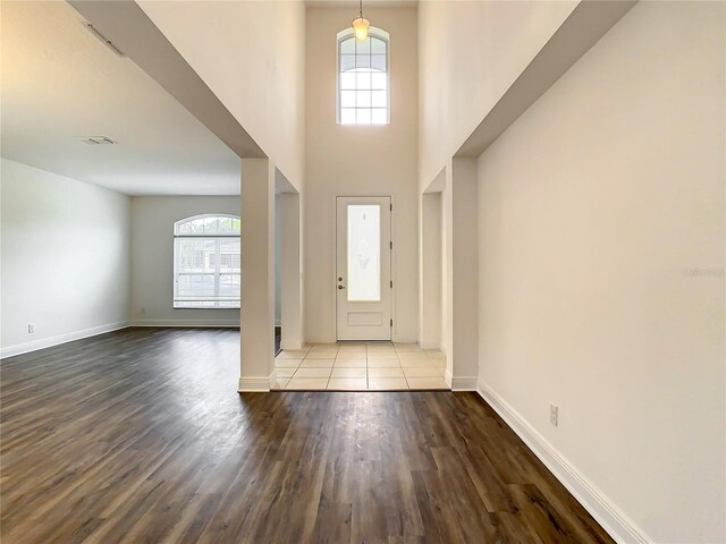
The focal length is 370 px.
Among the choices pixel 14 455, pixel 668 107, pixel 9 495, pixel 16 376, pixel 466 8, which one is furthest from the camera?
pixel 16 376

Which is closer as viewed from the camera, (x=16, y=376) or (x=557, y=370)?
(x=557, y=370)

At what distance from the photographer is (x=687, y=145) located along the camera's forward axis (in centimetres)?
132

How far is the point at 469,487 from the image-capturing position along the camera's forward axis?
2.01m

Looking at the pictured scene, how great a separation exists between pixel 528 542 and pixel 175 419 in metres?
2.61

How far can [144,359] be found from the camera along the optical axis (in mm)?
4957

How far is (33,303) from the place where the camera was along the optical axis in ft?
18.3

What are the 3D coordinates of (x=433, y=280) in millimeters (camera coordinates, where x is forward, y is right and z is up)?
(5422, 1043, -125)

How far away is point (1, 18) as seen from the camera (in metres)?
2.32

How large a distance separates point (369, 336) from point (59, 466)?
13.6ft

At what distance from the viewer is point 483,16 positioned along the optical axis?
106 inches

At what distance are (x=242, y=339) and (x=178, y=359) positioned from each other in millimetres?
1973

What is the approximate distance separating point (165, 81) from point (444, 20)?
326 centimetres

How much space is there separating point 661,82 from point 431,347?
14.5 feet

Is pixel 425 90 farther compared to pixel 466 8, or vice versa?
pixel 425 90

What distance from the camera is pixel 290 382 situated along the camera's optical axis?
386 cm

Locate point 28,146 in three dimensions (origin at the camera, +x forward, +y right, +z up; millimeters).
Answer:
(4680, -4241, 1591)

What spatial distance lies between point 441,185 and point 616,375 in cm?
357

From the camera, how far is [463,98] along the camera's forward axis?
319cm

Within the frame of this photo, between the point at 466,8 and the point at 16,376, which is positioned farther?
the point at 16,376

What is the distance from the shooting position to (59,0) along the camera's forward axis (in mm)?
2174

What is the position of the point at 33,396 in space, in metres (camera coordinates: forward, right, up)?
(3.52, -3.15, -1.19)

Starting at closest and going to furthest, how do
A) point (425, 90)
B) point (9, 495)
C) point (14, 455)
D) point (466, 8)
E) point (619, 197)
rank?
point (619, 197) < point (9, 495) < point (14, 455) < point (466, 8) < point (425, 90)
